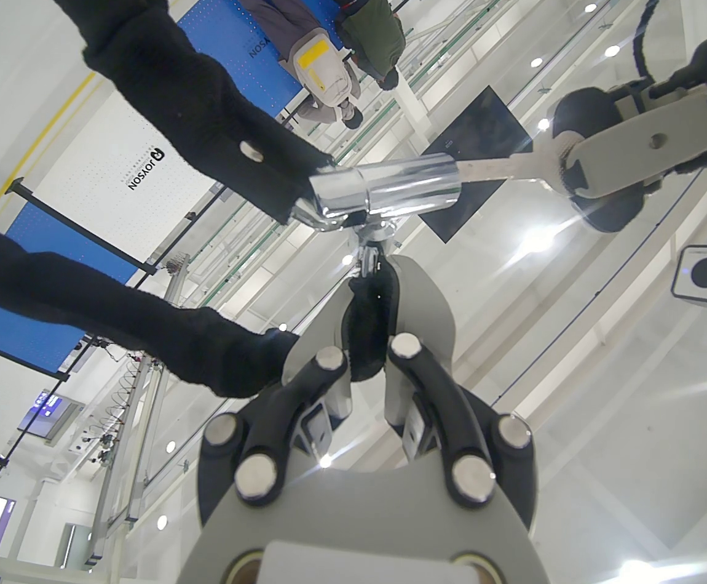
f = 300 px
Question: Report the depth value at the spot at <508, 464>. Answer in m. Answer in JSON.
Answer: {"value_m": 0.06}

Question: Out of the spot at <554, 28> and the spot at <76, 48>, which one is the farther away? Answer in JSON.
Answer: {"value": "spot at <554, 28>"}

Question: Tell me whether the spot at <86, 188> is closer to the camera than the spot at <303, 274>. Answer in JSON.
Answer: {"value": true}

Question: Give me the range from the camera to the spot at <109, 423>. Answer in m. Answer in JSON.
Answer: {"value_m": 5.72}

